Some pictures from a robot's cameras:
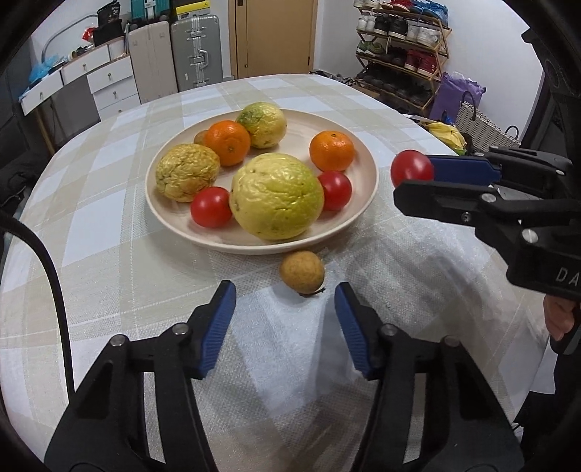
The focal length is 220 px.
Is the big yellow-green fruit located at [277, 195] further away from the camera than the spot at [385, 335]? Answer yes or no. yes
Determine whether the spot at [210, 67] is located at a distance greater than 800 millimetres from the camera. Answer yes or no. yes
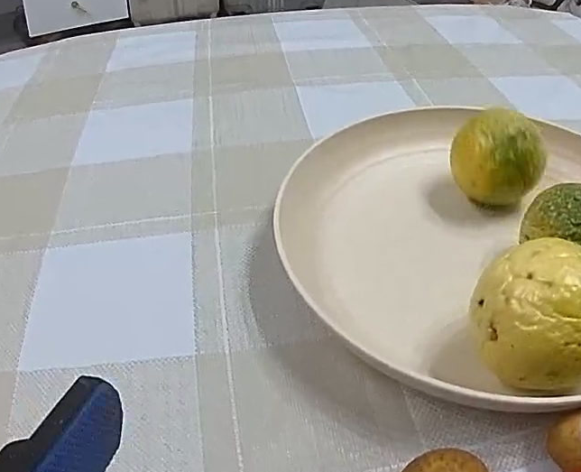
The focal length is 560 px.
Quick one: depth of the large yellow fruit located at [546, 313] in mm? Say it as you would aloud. one hundred eighty-seven millimetres
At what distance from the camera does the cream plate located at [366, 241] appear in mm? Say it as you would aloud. three hundred one millimetres
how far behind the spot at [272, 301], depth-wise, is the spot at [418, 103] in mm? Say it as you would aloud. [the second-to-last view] one thousand one hundred thirty-three millimetres
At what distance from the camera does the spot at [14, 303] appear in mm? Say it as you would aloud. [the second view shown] two hundred eighty-one millimetres
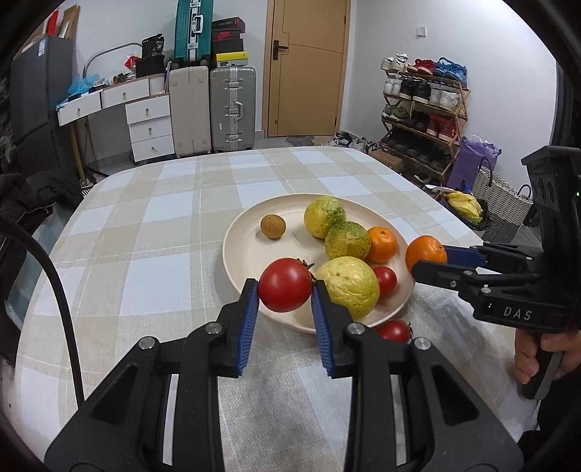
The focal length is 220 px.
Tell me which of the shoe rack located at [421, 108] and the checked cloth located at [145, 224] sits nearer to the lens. the checked cloth
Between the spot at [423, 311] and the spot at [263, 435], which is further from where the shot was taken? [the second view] the spot at [423, 311]
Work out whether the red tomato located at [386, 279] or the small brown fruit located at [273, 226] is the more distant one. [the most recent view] the small brown fruit
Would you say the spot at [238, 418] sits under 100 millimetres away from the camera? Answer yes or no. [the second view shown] no
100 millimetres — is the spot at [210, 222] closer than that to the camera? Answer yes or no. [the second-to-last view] no
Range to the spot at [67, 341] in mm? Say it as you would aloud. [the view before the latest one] two hundred sixty millimetres
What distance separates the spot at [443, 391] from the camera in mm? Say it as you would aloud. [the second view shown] one hundred ninety-eight millimetres
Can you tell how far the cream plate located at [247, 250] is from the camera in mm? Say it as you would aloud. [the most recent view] two hundred seventy-eight millimetres
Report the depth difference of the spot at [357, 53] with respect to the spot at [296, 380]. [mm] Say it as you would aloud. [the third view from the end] one thousand four hundred millimetres
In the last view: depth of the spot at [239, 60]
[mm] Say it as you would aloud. two thousand ninety-one millimetres
